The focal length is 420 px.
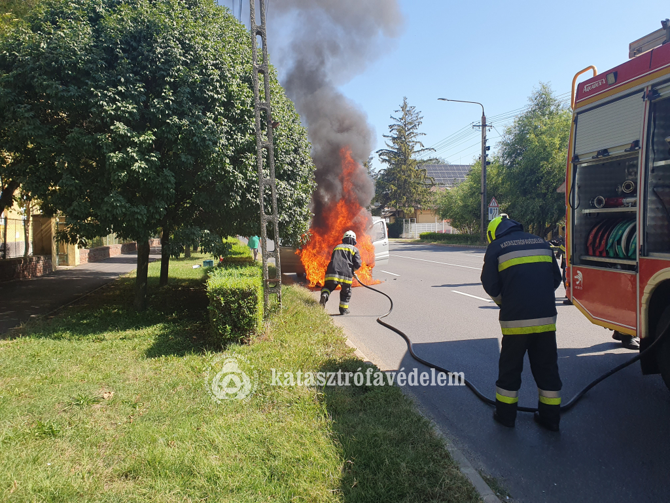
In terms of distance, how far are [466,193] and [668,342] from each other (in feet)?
107

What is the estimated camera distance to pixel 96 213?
20.7 ft

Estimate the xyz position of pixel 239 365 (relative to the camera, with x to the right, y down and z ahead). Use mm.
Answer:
(-1048, 1249, 4602)

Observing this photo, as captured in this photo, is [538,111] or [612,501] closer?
[612,501]

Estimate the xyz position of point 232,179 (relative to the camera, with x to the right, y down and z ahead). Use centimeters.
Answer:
(-159, -111, 652)

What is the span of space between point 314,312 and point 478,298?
369 centimetres

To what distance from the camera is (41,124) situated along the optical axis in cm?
625

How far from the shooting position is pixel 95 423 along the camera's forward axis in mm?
3473

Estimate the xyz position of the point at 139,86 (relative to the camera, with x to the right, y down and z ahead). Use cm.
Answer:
(-292, -246, 630)

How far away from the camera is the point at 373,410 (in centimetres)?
358

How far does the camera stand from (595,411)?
3.66m

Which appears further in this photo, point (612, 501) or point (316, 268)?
point (316, 268)

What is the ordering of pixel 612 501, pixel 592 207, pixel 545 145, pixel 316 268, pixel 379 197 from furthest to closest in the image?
1. pixel 379 197
2. pixel 545 145
3. pixel 316 268
4. pixel 592 207
5. pixel 612 501

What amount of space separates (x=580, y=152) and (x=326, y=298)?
4895 mm

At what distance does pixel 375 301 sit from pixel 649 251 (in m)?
6.06

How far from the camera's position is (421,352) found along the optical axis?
539cm

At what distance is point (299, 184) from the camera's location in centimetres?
795

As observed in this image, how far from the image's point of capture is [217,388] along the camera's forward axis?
13.6ft

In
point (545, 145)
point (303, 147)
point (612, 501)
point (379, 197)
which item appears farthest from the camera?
point (379, 197)

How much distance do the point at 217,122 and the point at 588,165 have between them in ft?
17.0

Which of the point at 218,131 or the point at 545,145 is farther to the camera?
the point at 545,145

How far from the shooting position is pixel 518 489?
8.94 feet

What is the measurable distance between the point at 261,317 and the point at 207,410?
6.87 ft
